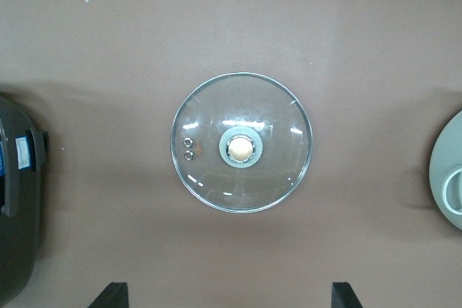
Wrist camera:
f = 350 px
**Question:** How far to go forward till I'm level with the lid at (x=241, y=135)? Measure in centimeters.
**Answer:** 40.0 centimeters

